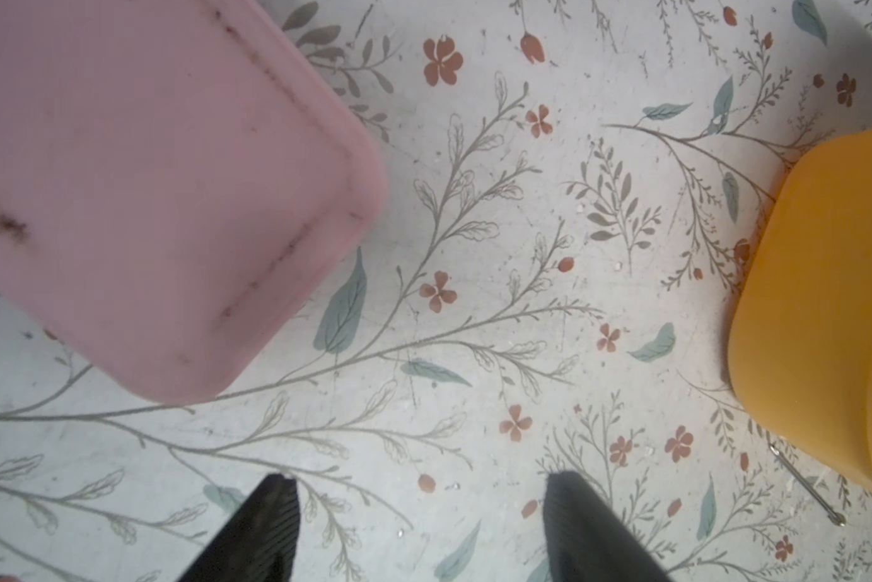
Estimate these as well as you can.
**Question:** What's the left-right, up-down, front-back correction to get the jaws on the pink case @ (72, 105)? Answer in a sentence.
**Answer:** Go 7.8 cm to the left, 7.3 cm up and 3.8 cm forward.

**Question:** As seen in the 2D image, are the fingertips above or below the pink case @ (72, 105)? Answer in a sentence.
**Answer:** The fingertips appear below the pink case @ (72, 105) in the 2D image.

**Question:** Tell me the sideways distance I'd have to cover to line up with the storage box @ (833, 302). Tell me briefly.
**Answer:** Best guess: 16.3 cm to the right.

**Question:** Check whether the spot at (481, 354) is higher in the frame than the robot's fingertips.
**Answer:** Yes.

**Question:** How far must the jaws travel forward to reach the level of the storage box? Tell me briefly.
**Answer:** 7.7 cm forward.

